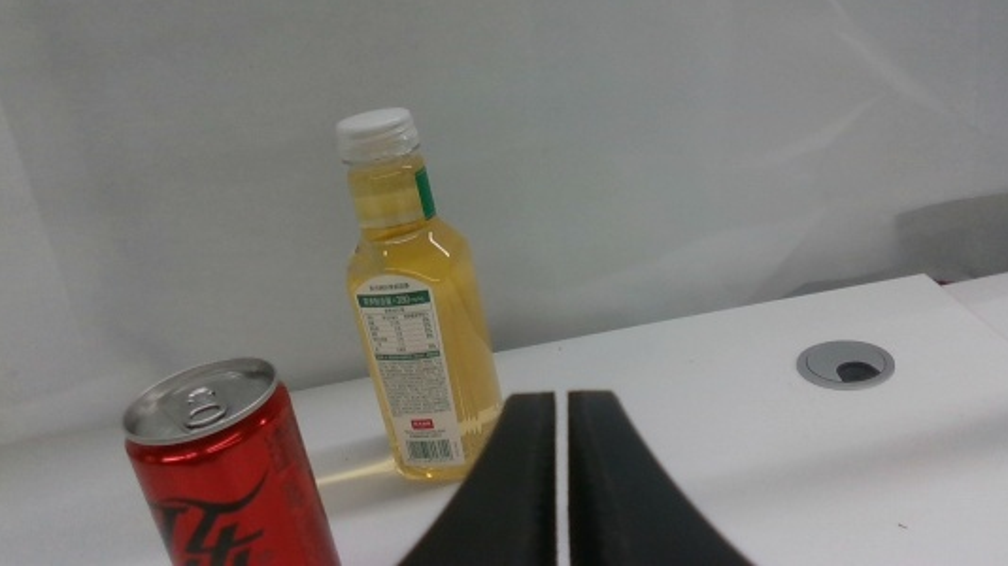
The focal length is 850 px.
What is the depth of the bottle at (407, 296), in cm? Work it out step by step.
Physical size ≈ 6.6 cm
Opposite edges: (354, 310), (475, 280)
Size in the image = sqrt((475 - 354)^2 + (310 - 280)^2) = 125 px
Depth = focal length * physical size / size in the image = 850 * 6.6 / 125 = 44.9 cm
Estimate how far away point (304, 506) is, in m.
0.341
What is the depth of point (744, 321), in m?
0.596
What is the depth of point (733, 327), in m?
0.590
